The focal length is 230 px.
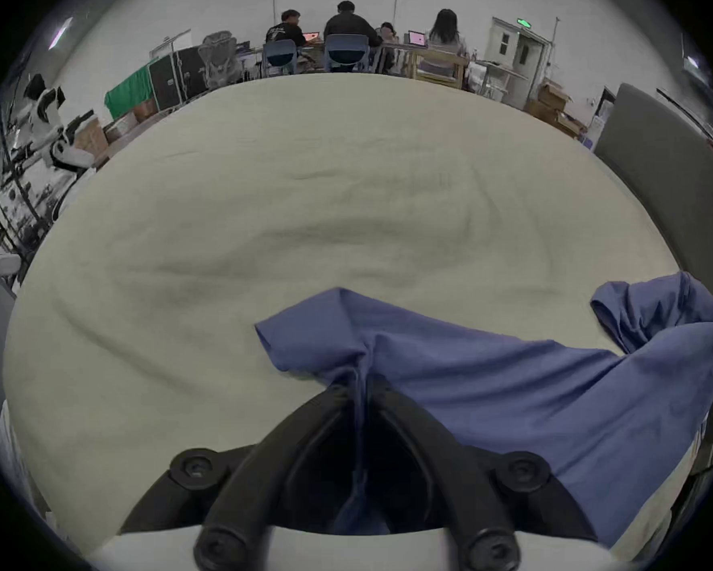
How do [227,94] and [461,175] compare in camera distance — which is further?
[227,94]

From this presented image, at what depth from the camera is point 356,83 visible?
543 mm

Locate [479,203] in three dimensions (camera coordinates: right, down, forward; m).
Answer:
(0.118, -0.078, 0.190)

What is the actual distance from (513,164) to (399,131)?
0.177m

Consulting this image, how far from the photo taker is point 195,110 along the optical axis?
1.542 feet

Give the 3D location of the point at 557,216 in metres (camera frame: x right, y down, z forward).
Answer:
(0.243, -0.081, 0.197)

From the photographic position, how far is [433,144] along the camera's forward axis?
0.257 meters

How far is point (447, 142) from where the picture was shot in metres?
0.266

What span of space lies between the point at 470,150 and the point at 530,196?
110 millimetres

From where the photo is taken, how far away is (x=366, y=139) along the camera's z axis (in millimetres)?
253

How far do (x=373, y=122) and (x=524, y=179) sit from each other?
0.239 m

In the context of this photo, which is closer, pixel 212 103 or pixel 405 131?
pixel 405 131

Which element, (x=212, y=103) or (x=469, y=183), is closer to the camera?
(x=469, y=183)

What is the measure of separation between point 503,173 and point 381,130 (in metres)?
0.178

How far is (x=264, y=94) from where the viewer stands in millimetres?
477

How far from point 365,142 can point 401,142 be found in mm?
47

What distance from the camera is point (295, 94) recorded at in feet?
1.437

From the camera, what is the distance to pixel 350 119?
0.299m

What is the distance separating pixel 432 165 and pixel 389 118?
17.1 cm

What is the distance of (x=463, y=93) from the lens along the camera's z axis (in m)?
0.642

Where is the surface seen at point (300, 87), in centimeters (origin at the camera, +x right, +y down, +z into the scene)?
(-17.3, -59.7, 50.6)

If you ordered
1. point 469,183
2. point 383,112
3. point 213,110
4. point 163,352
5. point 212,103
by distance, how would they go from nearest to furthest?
1. point 163,352
2. point 469,183
3. point 383,112
4. point 213,110
5. point 212,103

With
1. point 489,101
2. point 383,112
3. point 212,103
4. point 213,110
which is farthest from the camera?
point 489,101
